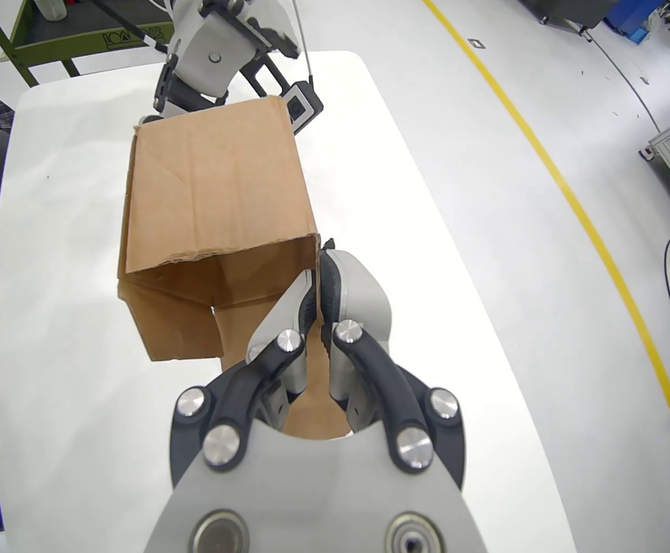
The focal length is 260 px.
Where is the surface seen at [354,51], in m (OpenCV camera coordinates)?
(0.113, -1.375, 1.466)

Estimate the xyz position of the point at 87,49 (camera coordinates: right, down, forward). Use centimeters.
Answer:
(-65.5, -60.1, 56.0)

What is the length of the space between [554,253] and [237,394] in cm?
171.1

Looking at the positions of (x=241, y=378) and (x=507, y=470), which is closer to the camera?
(x=241, y=378)

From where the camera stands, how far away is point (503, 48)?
193.5cm

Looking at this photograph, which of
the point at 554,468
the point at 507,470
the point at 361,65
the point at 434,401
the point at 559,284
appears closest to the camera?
the point at 434,401

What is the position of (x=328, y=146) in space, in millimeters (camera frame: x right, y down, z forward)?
(-14, -207, 401)

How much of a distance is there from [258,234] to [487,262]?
4.287 ft

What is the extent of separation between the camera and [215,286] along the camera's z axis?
6.87 inches

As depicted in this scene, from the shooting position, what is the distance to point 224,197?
0.354 ft

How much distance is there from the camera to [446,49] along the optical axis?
1.707m

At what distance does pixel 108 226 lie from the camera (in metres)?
0.303

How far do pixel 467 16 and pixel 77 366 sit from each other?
3.218m

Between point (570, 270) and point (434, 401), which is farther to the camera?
point (570, 270)

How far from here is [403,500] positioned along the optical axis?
0.051 m

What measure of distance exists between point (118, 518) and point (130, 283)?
0.960ft

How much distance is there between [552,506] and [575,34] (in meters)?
4.576

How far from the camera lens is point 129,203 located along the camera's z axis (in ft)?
0.354

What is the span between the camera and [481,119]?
5.023 ft

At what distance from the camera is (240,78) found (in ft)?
1.347

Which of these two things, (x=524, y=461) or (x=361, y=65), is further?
(x=361, y=65)

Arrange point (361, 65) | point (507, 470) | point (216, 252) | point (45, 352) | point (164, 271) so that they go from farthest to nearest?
point (361, 65) > point (507, 470) > point (45, 352) > point (164, 271) > point (216, 252)

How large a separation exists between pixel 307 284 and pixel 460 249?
1220 millimetres
